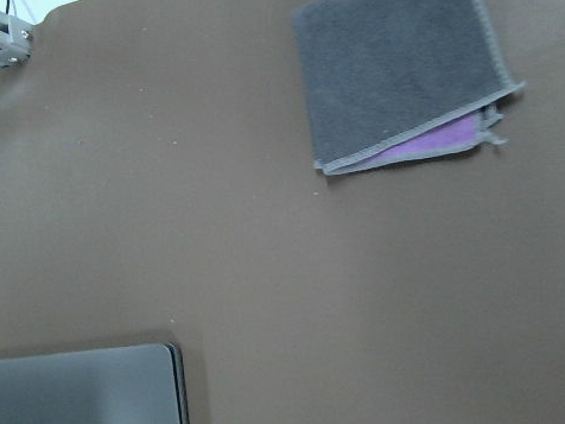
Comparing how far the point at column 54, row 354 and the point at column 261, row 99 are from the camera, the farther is the point at column 54, row 354.
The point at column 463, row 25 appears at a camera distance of 36 centimeters.
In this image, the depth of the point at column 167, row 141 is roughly 45 centimeters.
